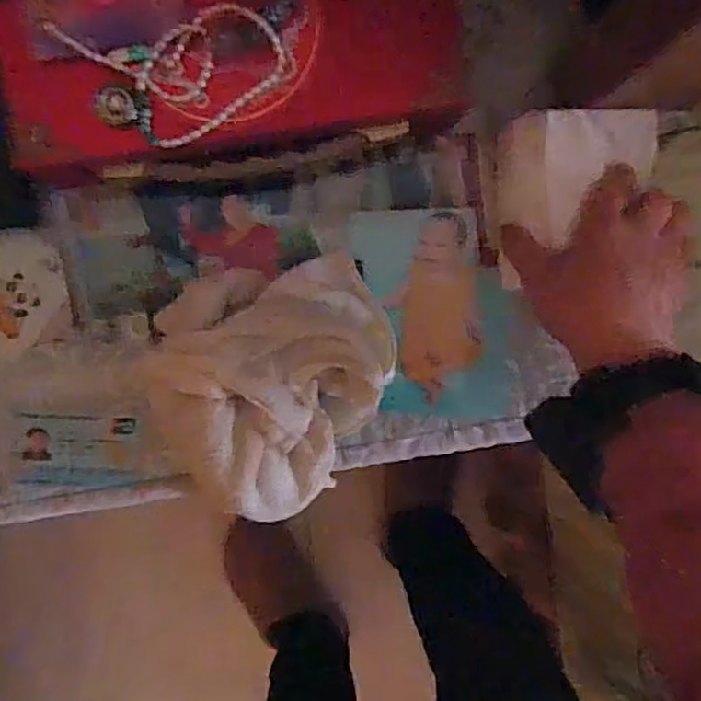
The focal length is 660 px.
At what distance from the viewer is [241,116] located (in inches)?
14.36

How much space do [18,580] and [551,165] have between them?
2.970 feet

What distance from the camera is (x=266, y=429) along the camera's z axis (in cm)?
40.5

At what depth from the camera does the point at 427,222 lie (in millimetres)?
455

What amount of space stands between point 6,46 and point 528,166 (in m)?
0.307

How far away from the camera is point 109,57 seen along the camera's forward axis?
13.84 inches

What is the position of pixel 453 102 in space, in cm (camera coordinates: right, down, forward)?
(6.8, -16.5, 43.8)

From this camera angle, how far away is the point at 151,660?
99.8cm

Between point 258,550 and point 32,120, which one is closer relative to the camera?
point 32,120

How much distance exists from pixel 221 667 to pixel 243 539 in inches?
9.81

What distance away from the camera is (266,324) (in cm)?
40.4

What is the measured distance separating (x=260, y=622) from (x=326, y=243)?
2.012 ft

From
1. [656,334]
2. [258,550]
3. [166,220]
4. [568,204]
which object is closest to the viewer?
[656,334]

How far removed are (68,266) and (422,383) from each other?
0.254 meters

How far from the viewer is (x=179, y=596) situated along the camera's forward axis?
1021mm

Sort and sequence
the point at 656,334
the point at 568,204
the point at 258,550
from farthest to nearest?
the point at 258,550 > the point at 568,204 > the point at 656,334

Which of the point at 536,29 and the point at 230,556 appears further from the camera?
the point at 230,556

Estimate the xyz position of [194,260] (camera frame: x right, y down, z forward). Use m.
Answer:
(-0.105, -0.060, 0.445)

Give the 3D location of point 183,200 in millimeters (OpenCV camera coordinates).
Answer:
(-112, -100, 439)

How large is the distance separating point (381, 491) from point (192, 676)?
414mm

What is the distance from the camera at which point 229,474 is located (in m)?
0.409

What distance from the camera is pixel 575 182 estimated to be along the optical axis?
400 mm

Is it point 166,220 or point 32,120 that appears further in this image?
point 166,220
